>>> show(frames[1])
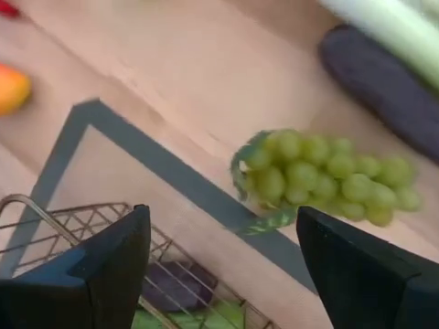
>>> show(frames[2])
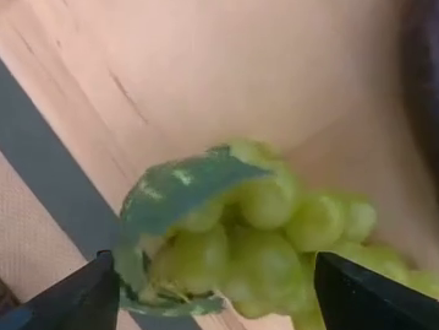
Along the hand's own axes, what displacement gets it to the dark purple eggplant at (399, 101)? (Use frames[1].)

It's 0.120 m to the right, 0.028 m up and 0.101 m forward.

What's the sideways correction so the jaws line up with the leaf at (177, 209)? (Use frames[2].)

Best guess: 0.013 m to the left.

